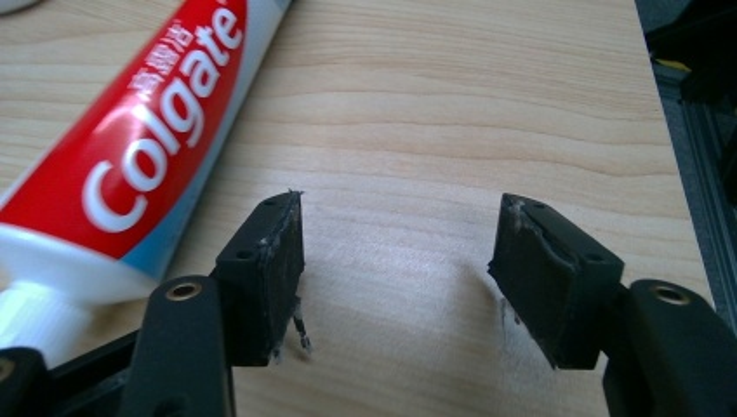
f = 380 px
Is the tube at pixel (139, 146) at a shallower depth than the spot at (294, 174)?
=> yes
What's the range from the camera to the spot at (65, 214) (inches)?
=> I'd estimate 3.0 in.
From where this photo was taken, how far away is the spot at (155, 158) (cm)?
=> Its depth is about 8.8 cm.
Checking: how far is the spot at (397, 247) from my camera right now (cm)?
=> The spot at (397, 247) sits about 11.7 cm away.
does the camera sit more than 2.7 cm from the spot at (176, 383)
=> yes
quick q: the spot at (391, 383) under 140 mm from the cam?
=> yes
